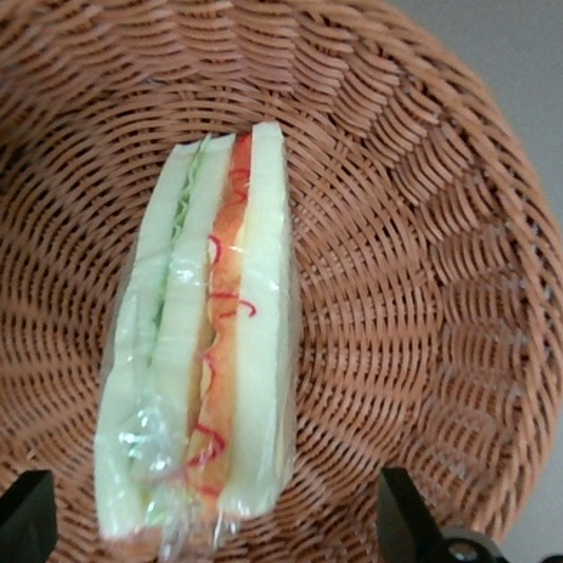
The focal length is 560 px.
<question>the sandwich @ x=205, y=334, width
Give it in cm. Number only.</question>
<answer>5</answer>
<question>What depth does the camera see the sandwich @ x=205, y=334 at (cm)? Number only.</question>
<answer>16</answer>
